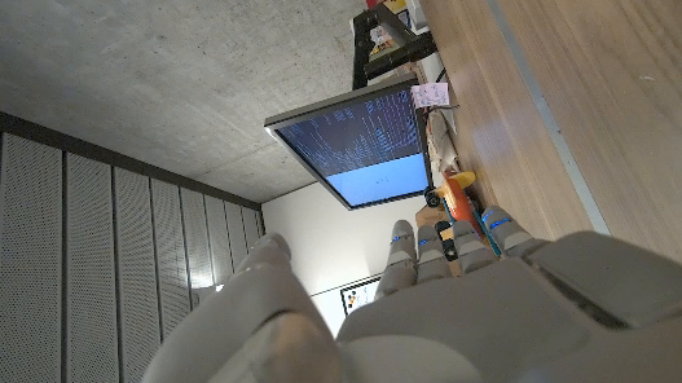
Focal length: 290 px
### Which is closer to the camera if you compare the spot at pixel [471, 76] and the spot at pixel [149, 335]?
The spot at pixel [471, 76].

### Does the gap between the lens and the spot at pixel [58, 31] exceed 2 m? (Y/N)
N.

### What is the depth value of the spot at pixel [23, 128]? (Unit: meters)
Approx. 1.43 m.

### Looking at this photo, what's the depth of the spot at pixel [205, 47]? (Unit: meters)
Approx. 1.29 m.

